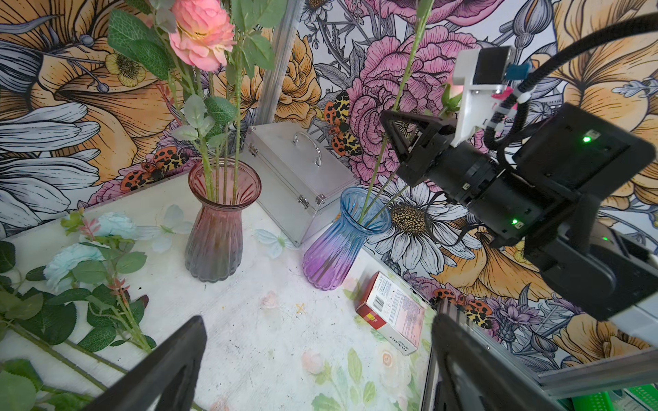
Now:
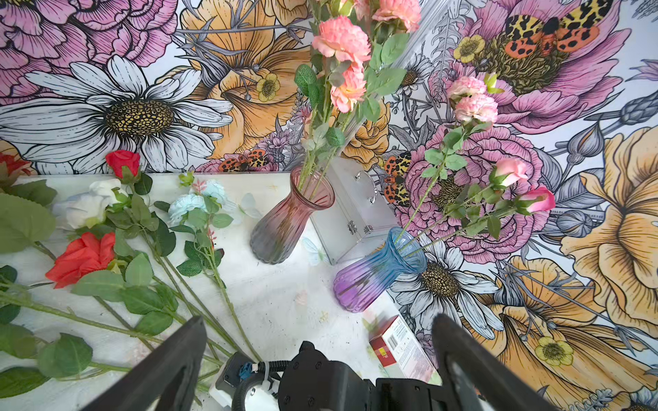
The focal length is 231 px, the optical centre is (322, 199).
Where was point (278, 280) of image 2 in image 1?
[235, 294]
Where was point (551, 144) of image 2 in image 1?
[495, 30]
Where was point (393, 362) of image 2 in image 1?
[383, 323]
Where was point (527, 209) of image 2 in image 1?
hidden
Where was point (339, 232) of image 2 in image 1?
[293, 210]
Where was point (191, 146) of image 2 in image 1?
[58, 179]
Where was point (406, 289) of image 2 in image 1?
[383, 238]
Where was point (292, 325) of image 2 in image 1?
[265, 337]
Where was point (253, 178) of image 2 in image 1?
[174, 184]
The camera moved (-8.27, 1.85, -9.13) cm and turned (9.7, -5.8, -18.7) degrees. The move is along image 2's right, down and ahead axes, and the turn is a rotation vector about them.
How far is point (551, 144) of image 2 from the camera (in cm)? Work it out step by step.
Match in image 1: (495, 30)
Lens distortion: small, but non-square pixels can throw off triangulation
Estimated depth ≈ 49.3 cm
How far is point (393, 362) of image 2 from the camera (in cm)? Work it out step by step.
Match in image 1: (383, 323)
Lens distortion: small, but non-square pixels can throw off triangulation
Estimated depth ≈ 52.2 cm
